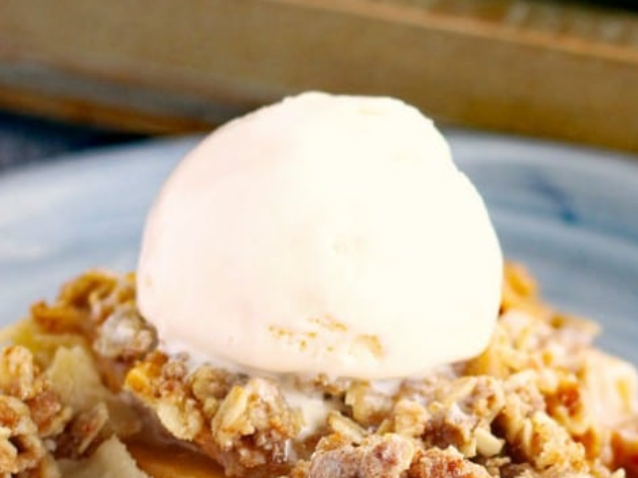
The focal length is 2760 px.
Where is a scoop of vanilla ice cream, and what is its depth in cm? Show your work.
Position in the image: (323, 247)
Endpoints: (144, 244), (499, 247)
Size in pixels = √((499 - 144)² + (247 - 244)²) = 355 px
True size ≈ 5.3 cm
Distance from the camera = focal length · true size / size in pixels = 2760 · 5.3 / 355 = 41.2 cm
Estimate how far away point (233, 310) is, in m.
0.409
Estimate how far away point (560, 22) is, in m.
0.528
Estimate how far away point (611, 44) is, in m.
0.519
